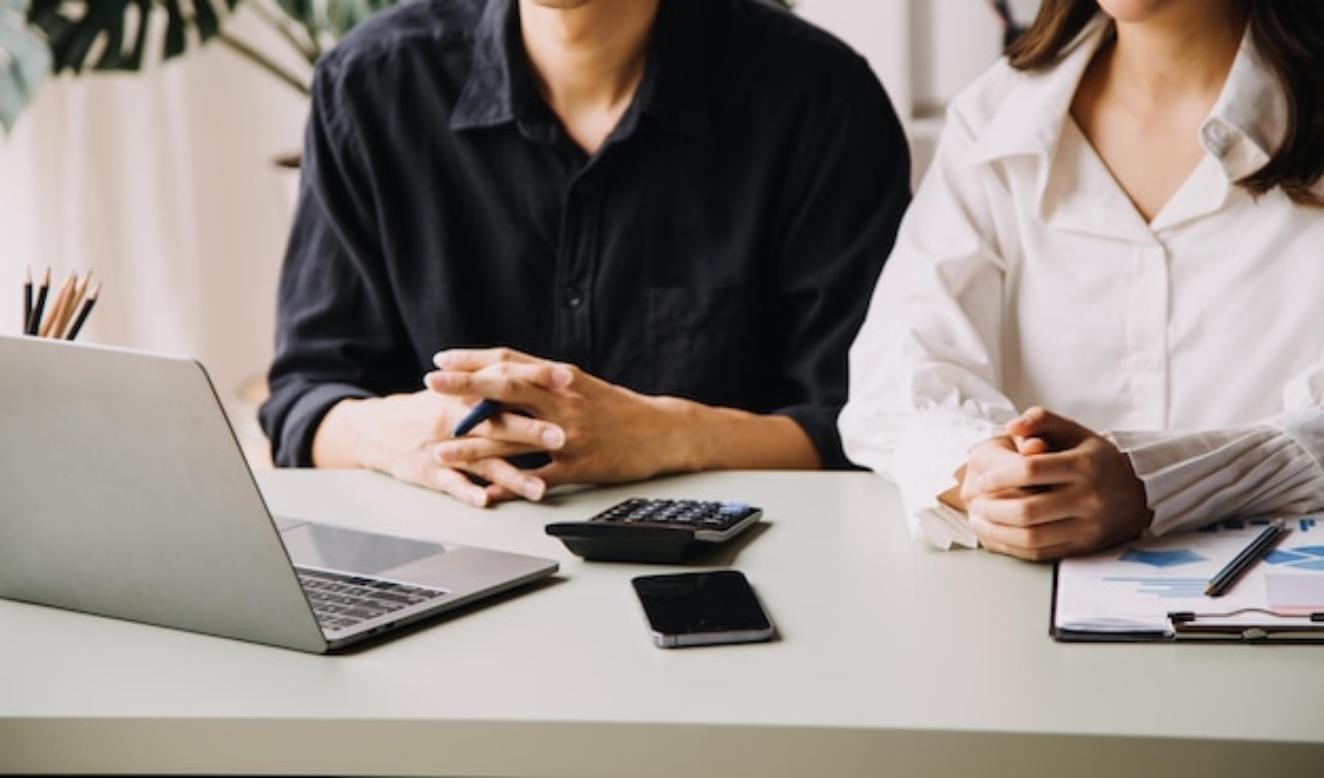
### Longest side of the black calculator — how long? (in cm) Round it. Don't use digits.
Seventeen centimetres.

